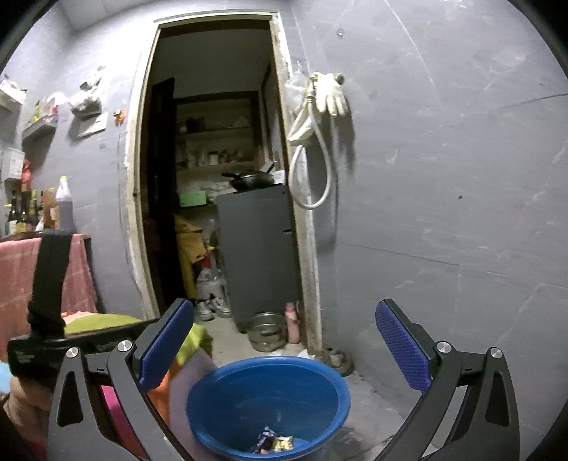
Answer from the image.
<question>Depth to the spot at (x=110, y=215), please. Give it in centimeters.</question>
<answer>Around 67.8 cm.</answer>
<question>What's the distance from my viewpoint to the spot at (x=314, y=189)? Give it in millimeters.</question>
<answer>Approximately 870 mm.</answer>
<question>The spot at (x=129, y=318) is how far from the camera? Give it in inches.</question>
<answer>About 15.6 in.</answer>
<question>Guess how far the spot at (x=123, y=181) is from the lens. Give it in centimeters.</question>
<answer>I'd estimate 68.7 cm.</answer>
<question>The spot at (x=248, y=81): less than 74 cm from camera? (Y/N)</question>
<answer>N</answer>
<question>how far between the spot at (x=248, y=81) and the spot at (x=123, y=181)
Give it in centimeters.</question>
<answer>I get 173.4 cm.</answer>
